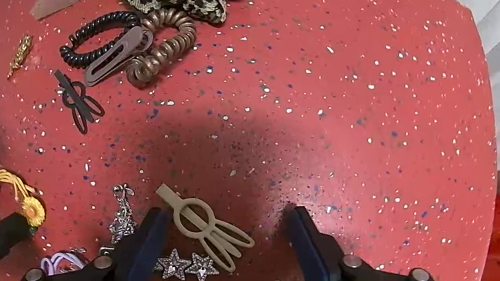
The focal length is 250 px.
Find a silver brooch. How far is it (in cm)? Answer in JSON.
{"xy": [120, 218], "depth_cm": 12.6}
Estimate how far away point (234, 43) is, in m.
0.155
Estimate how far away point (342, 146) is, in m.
0.136
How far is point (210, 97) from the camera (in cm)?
14.6
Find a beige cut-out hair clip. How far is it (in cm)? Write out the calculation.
Pixel: (204, 226)
Edges: (157, 189), (240, 257)
Apparent span = sqrt((240 - 157)^2 + (257 - 189)^2) = 107 px
Physical span: about 5.5 cm
Distance = focal length * physical span / apparent span = 250 * 5.5 / 107 = 12.9 cm
